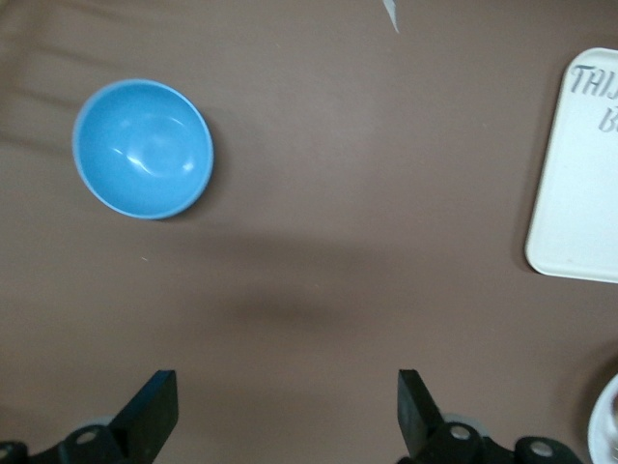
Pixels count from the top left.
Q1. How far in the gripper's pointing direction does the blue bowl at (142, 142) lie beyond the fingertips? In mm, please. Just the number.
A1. 255

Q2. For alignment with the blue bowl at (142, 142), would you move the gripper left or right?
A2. left

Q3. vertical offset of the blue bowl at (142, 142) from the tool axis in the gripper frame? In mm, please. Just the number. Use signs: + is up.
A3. 143

